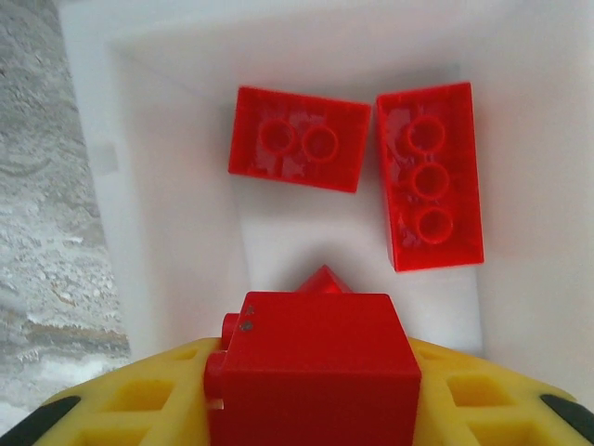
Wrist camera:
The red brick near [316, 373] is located 21 mm from the end effector's fingertips.
